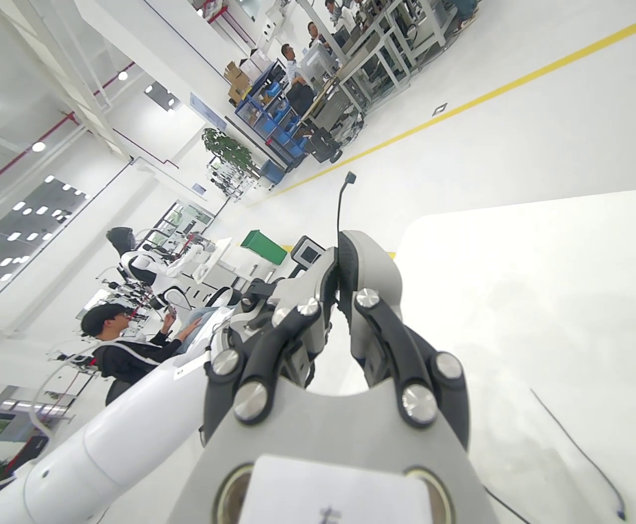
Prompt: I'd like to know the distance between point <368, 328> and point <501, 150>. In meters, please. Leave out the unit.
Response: 1.78

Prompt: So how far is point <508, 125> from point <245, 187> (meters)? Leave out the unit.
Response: 5.61

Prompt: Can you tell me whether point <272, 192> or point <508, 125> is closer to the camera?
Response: point <508, 125>

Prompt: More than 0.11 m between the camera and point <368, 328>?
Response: no

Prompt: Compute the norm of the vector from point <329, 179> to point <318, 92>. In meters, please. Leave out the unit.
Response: 1.67

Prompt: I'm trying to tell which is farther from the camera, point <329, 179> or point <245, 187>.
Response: point <245, 187>

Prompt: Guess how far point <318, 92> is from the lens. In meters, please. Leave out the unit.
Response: 3.63

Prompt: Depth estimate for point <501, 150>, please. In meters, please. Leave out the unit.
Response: 1.40

